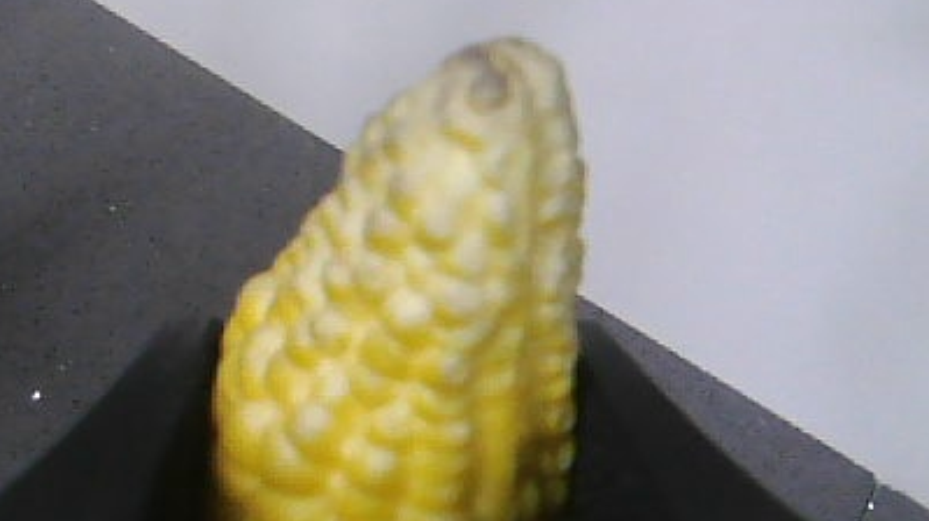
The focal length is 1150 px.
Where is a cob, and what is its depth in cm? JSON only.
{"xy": [396, 384], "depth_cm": 9.2}
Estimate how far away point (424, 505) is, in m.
0.092
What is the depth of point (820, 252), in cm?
63.2
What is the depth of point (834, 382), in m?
0.659
